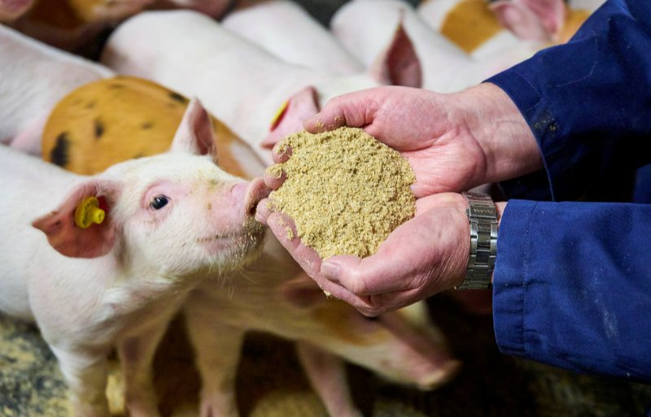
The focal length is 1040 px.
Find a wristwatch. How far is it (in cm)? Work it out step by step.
Location: (481, 241)
Edges: (478, 288), (482, 194)
Apparent span = sqrt((482 - 478)^2 + (288 - 194)^2) = 94 px
Actual span ≈ 6.8 cm
Distance from the camera = focal length * actual span / apparent span = 1040 * 6.8 / 94 = 75.2 cm
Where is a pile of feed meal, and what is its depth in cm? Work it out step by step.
Location: (343, 190)
Edges: (270, 167), (413, 215)
Apparent span = sqrt((413 - 270)^2 + (215 - 167)^2) = 151 px
Actual span ≈ 11.0 cm
Distance from the camera = focal length * actual span / apparent span = 1040 * 11.0 / 151 = 75.8 cm
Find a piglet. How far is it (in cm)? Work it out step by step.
Location: (241, 74)
Edges: (104, 49), (419, 84)
Apparent span = sqrt((419 - 104)^2 + (84 - 49)^2) = 317 px
Actual span ≈ 38.1 cm
Distance from the camera = focal length * actual span / apparent span = 1040 * 38.1 / 317 = 125.0 cm
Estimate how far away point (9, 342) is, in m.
1.03
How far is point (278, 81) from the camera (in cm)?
121.2
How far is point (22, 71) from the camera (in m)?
1.18
